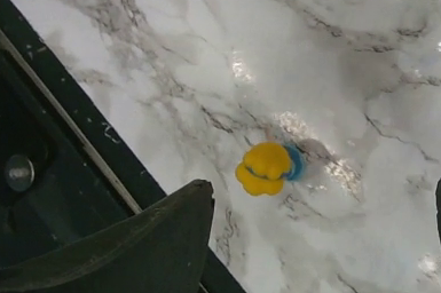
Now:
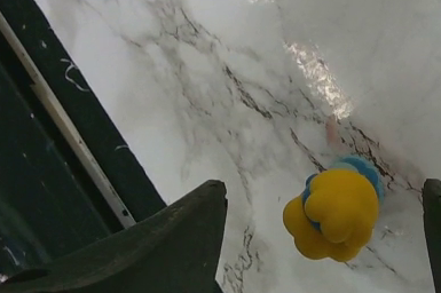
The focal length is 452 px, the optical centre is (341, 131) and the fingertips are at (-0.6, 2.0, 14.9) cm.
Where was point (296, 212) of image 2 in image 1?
[241, 168]
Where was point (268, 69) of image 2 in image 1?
[226, 102]
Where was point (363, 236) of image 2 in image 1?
[278, 171]
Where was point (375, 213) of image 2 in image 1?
[286, 162]
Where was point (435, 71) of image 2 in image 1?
[320, 83]
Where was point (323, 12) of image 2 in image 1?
[253, 63]
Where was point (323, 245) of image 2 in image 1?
[257, 182]
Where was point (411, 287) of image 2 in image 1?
[333, 223]
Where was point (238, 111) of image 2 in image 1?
[212, 132]
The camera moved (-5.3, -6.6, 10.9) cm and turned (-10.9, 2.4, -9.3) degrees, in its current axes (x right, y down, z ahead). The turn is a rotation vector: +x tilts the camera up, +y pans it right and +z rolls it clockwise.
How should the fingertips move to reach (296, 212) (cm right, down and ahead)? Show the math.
Same point in image 1: (241, 168)
Lens distortion: small
Without the rotation = (241, 168) rotated by (10.9, -2.4, 9.3) degrees = (223, 63)
Shift in y = 63 − 212 = -149 px
Pixels from centre = 63 − 131 = -68 px
Depth = (focal length × move down − pixels from centre × move ahead) / shift = (452 × (-6.6) − (-68) × 10.9) / (-149) = (-2983.2 − (-741.2)) / (-149) = -2242 / (-149) = 15.0 cm
Right of the camera = (x − centre x) × depth / focal length = (296 − 341) × 15.0 / 452 = -1.5 cm
Down from the camera = (y − centre y) × depth / focal length = (212 − 131) × 15.0 / 452 = 2.7 cm
Offset = (right, down, depth) − fingertips = (-1.5, 2.7, 15.0) − (-0.6, 2.0, 14.9) = (-0.9, 0.7, 0.1) cm
Between the fingers? yes
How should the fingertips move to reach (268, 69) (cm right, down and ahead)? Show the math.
Same point in image 1: (226, 102)
Lens distortion: small
Without the rotation = (226, 102) rotated by (10.9, -2.4, 9.3) degrees = (215, -8)
Shift in y = -8 − 69 = -77 px
Pixels from centre = -8 − 131 = -139 px
Depth = (focal length × move down − pixels from centre × move ahead) / shift = (452 × (-6.6) − (-139) × 10.9) / (-77) = (-2983.2 − (-1515.1)) / (-77) = -1468.1 / (-77) = 19.1 cm
Right of the camera = (x − centre x) × depth / focal length = (268 − 341) × 19.1 / 452 = -3.1 cm
Down from the camera = (y − centre y) × depth / focal length = (69 − 131) × 19.1 / 452 = -2.6 cm
Offset = (right, down, depth) − fingertips = (-3.1, -2.6, 19.1) − (-0.6, 2.0, 14.9) = (-2.5, -4.6, 4.2) cm
Between the fingers? no
